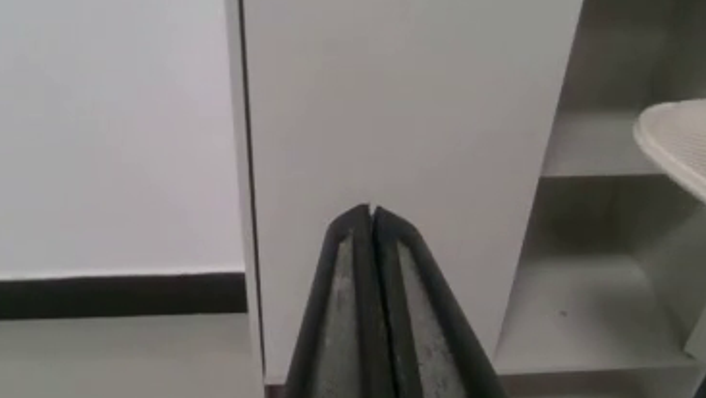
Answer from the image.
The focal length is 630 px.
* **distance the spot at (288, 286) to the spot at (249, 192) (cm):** 12
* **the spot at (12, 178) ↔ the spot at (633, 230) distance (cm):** 86
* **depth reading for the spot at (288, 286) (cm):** 61
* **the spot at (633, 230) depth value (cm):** 90
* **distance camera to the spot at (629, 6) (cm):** 81
